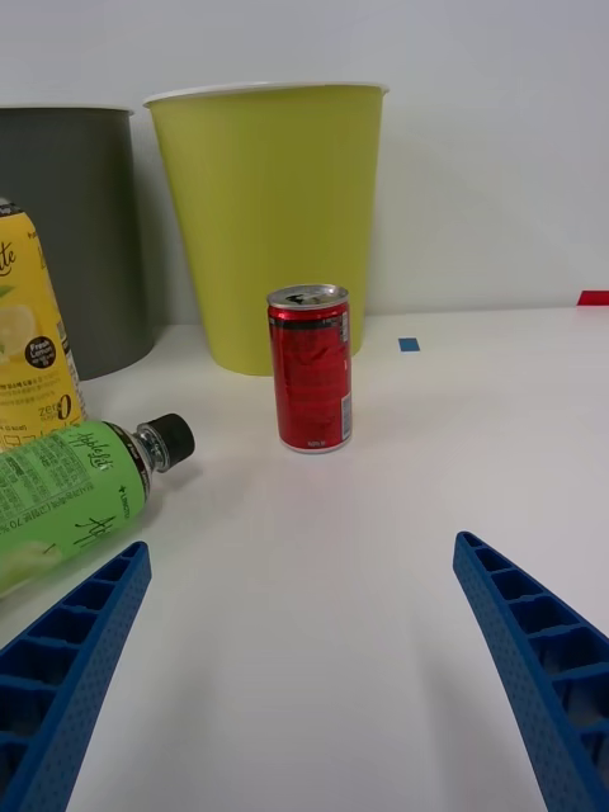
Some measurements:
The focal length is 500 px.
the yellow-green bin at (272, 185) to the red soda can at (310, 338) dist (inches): 6.0
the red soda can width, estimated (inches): 1.9
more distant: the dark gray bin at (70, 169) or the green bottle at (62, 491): dark gray bin
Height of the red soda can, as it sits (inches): 4.1
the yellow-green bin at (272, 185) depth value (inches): 14.9
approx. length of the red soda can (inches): 4.4
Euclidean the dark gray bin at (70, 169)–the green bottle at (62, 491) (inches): 11.4
